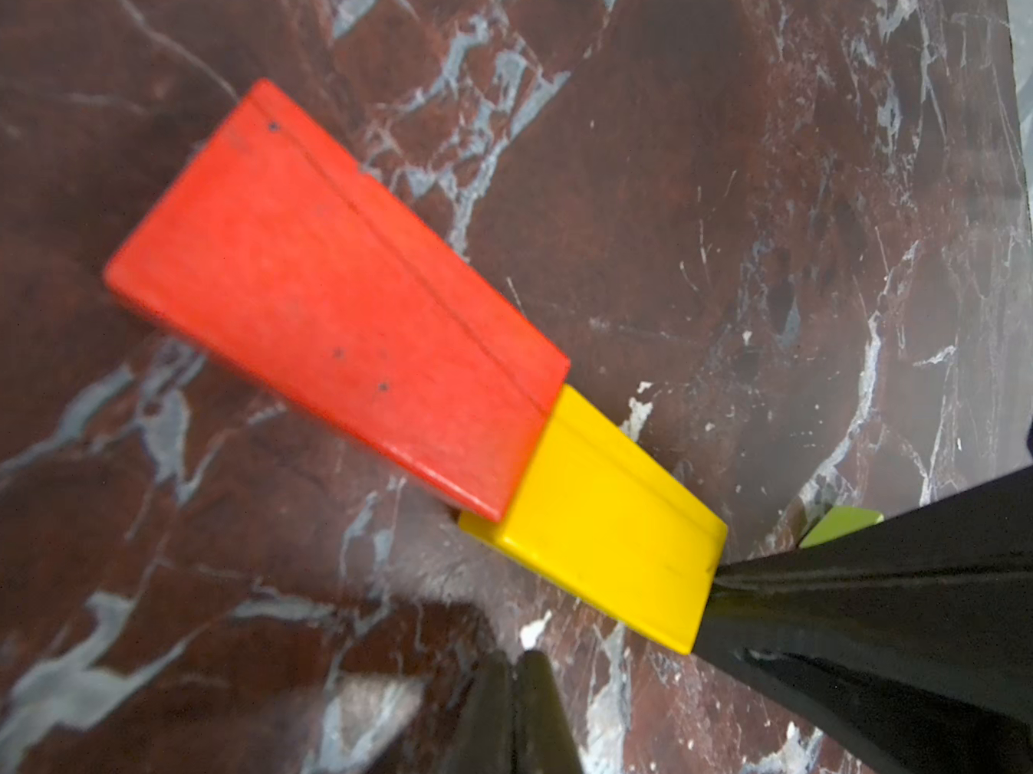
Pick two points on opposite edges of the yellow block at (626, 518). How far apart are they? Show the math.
True span ≈ 3.1 cm
Endpoints: (568, 591), (665, 471)
Apparent span = √((665 − 568)² + (591 − 471)²) = 154 px
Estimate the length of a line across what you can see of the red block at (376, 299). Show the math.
True span ≈ 3.0 cm
Endpoints: (294, 403), (431, 232)
Apparent span = √((431 − 294)² + (403 − 232)²) = 219 px
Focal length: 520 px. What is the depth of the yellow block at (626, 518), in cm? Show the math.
Distance from the camera = focal length × true span / apparent span = 520 × 3.1 / 154 = 10.5 cm
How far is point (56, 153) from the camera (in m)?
0.063
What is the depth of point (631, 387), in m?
0.122
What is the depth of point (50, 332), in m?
0.062
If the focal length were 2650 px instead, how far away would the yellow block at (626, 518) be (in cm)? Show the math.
Distance from the camera = focal length × true span / apparent span = 2650 × 3.1 / 154 = 53.3 cm
